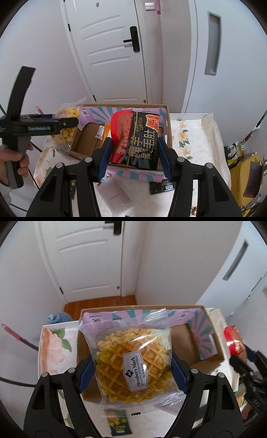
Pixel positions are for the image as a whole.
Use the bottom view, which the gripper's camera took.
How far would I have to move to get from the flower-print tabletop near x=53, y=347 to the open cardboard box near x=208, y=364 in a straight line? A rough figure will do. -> 43cm
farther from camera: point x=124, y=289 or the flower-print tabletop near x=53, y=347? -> point x=124, y=289
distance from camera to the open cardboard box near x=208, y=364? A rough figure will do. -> 19cm
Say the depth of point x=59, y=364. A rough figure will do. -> 22cm
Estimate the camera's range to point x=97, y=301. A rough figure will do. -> 126cm
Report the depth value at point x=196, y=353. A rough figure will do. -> 26cm
